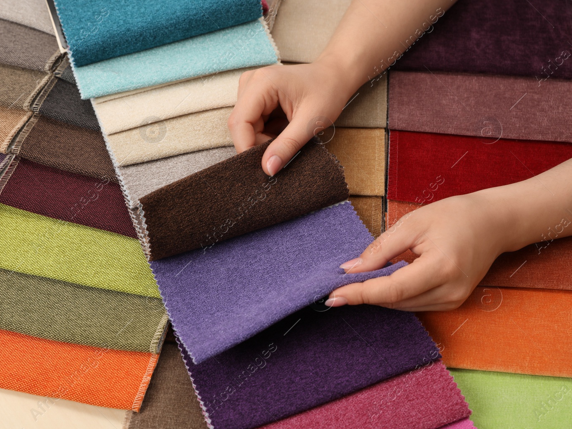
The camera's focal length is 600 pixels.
How far is the orange fabric swatch at (39, 365) from me, looking through this camera? A rough figure will do.
approx. 19 in
How do the purple fabric swatch at (259, 278) and the light blue fabric swatch at (180, 60) compare, which is closer to the camera?
the purple fabric swatch
camera to the burgundy fabric swatch at (65, 197) distance pls
A rough figure will do.
approx. 21 in
How much distance separates the camera from the spot at pixel (268, 190)? A rough figure will do.
approx. 19 in
How far apart, point to point, are the orange fabric swatch at (39, 365) and the purple fabric swatch at (259, 278)? A rough figure will do.
approx. 8 in
